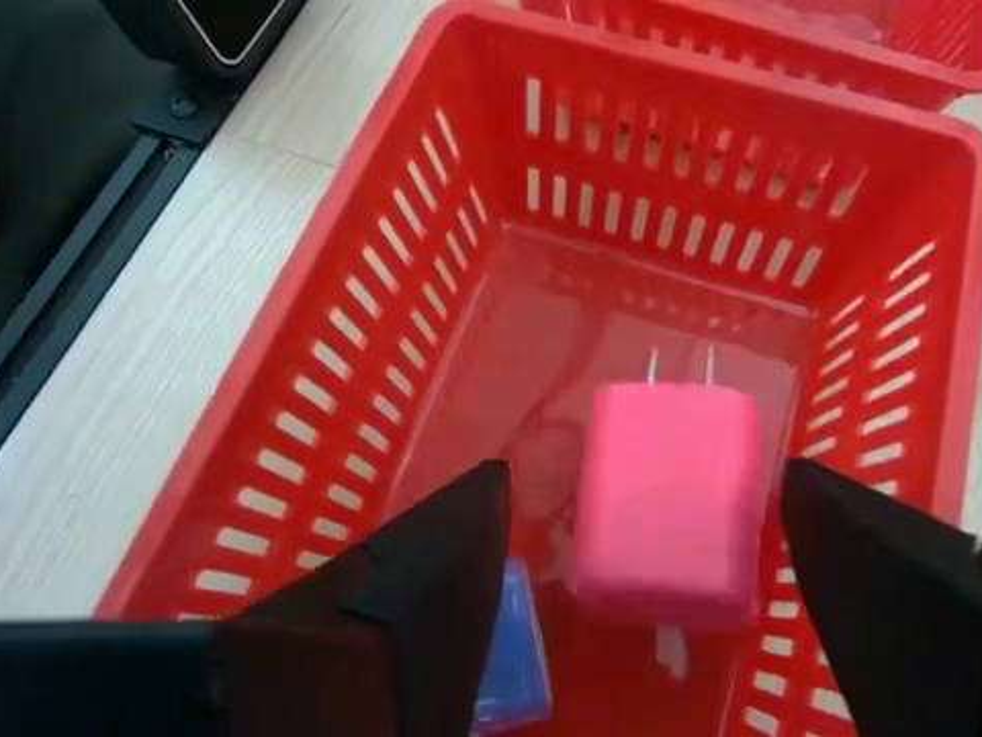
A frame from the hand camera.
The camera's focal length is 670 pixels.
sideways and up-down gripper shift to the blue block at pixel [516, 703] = 23 mm left, 48 mm down
